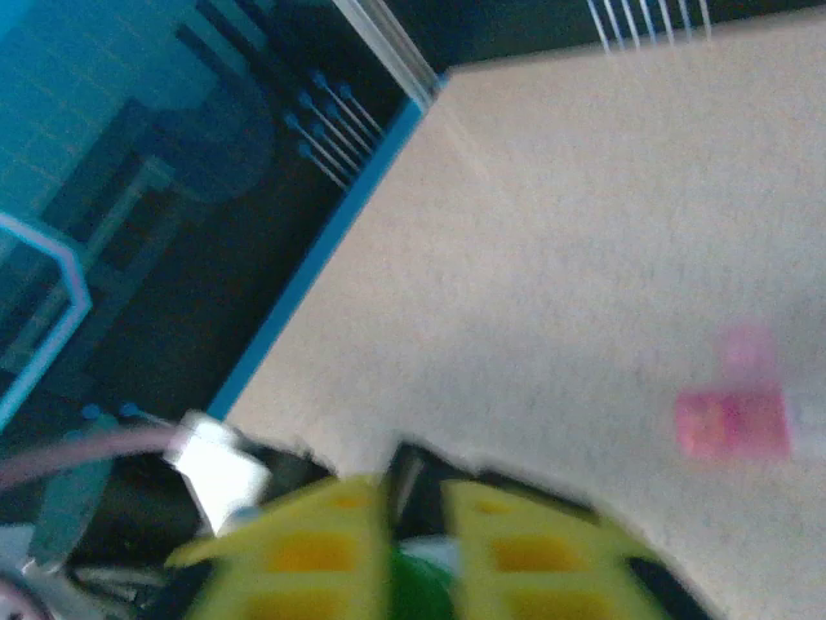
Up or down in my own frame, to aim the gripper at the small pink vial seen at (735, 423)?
down
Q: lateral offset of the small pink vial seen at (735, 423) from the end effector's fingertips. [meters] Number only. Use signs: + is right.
0.19
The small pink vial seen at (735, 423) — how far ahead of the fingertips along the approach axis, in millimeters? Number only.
176
